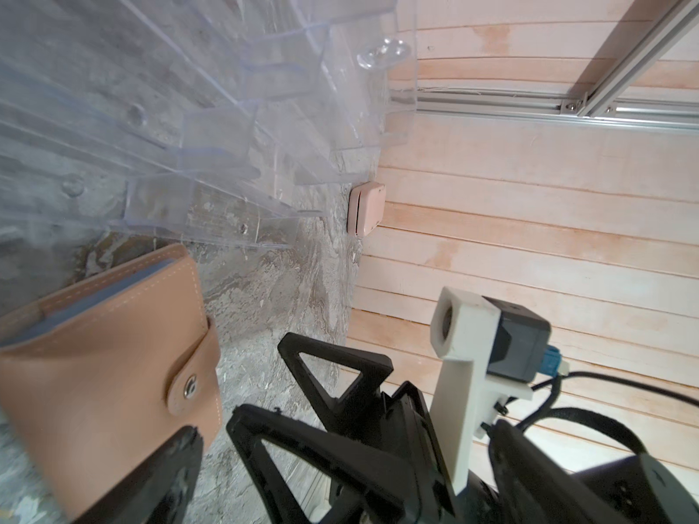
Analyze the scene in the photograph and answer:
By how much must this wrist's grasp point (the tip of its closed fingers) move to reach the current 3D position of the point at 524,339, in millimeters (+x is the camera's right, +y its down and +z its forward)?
(78, -21, 35)

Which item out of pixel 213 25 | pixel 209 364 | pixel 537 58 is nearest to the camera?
pixel 213 25

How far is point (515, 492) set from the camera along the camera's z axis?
0.081 metres

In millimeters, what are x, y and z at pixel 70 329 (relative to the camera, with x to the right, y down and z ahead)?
(-101, 23, 103)

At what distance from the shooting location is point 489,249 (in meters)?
0.622

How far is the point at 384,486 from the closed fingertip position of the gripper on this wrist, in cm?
3.8

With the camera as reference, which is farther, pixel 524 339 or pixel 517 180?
pixel 517 180

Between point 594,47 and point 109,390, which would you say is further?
point 594,47

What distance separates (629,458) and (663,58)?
0.597 meters

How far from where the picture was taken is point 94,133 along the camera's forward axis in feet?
0.336

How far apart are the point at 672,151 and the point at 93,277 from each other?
85.4 cm

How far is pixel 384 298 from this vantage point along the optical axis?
66.3cm

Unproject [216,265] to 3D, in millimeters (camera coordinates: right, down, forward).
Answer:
(-80, 2, 175)

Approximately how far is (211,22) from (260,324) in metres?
0.186

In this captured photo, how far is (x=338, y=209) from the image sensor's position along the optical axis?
391mm

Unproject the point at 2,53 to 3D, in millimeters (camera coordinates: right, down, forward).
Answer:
(-94, -53, 78)

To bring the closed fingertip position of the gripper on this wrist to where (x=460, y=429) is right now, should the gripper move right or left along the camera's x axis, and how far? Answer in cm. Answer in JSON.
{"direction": "right", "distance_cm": 5.2}

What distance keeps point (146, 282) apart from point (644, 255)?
2.572ft

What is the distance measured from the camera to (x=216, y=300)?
182mm

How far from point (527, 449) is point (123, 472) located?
0.565 feet

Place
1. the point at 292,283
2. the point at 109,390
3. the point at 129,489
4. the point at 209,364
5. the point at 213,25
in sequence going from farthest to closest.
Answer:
the point at 292,283, the point at 209,364, the point at 213,25, the point at 109,390, the point at 129,489

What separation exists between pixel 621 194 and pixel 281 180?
67.3 cm

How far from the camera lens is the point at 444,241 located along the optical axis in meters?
0.640

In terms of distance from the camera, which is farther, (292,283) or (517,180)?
(517,180)

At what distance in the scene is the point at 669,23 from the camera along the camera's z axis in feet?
1.206

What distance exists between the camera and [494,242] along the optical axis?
62.1 cm

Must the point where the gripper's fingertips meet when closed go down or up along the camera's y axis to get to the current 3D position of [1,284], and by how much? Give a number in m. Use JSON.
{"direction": "up", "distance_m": 0.046}
